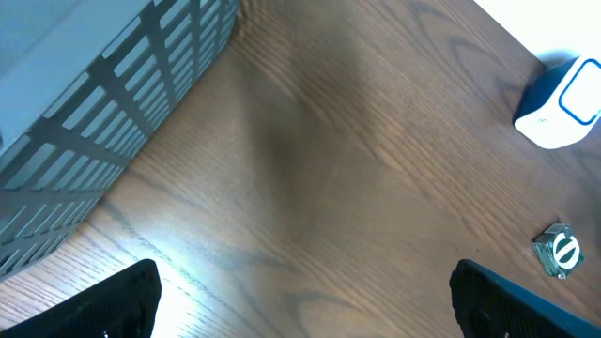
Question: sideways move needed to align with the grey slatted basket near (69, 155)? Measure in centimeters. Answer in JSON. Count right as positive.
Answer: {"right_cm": -14}

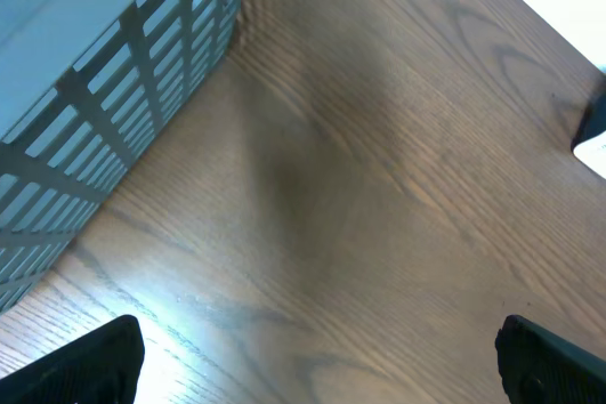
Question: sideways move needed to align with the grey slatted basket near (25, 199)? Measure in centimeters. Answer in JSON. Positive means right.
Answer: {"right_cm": -15}

